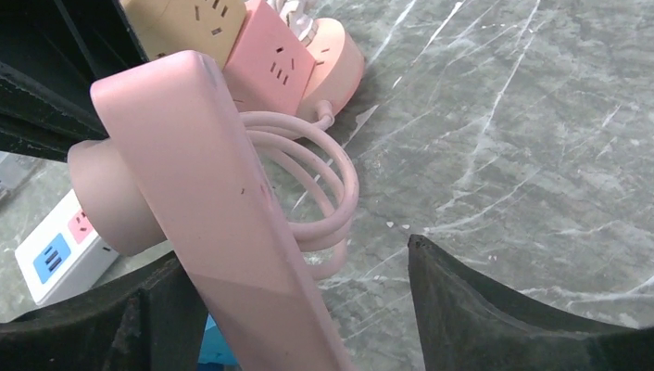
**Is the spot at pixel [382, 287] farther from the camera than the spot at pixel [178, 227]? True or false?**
True

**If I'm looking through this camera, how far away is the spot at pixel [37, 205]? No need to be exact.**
17 inches

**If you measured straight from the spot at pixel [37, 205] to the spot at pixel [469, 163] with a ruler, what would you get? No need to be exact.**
17 inches

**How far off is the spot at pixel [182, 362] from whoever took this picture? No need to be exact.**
4 inches

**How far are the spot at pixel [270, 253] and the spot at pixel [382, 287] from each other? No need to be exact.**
6 inches

